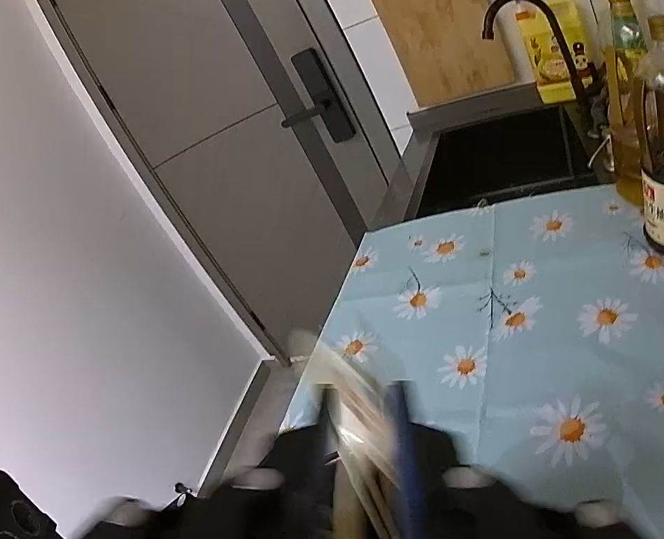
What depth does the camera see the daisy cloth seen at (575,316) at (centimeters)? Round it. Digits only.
39
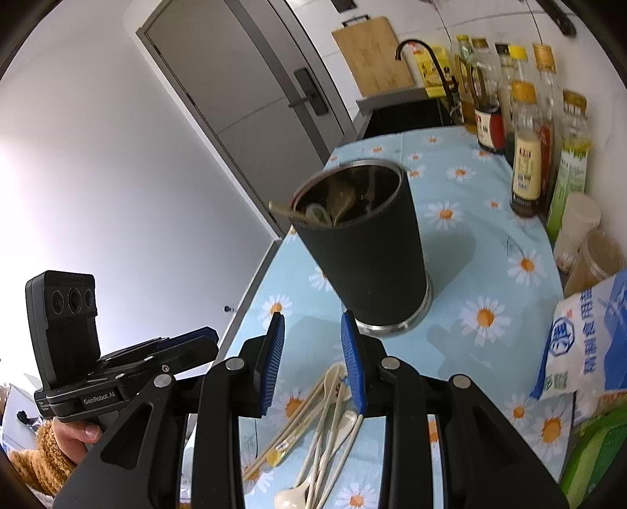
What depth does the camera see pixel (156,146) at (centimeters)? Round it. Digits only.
112
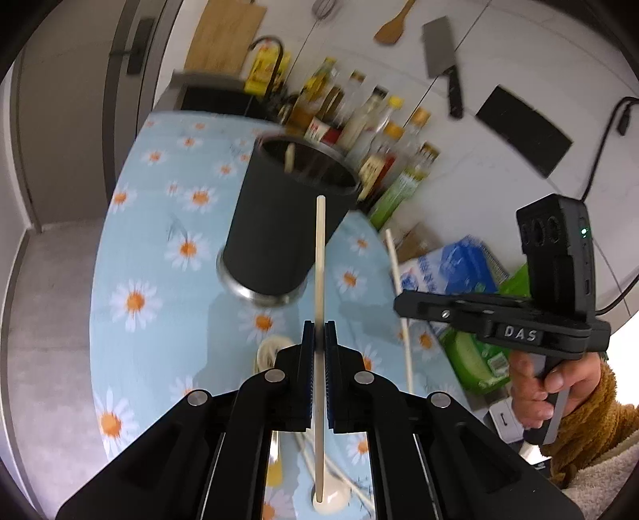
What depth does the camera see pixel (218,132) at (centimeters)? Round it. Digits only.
50
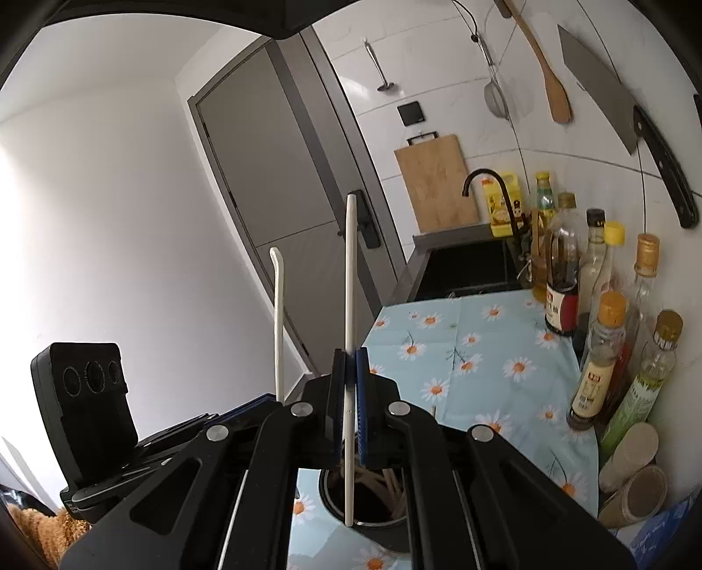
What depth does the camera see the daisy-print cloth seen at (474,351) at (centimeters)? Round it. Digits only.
47
